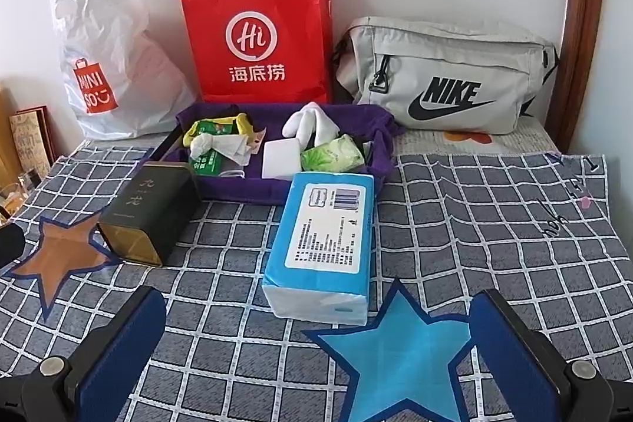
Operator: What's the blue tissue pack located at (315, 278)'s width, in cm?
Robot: ~8.9 cm
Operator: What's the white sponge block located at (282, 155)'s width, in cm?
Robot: ~4.9 cm
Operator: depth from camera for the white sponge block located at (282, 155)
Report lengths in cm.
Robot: ~48.0 cm
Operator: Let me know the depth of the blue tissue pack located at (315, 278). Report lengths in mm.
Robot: ~296 mm
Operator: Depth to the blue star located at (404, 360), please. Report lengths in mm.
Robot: ~281 mm
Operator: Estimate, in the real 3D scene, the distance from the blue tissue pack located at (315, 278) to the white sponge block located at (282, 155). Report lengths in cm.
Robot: ~22.3 cm
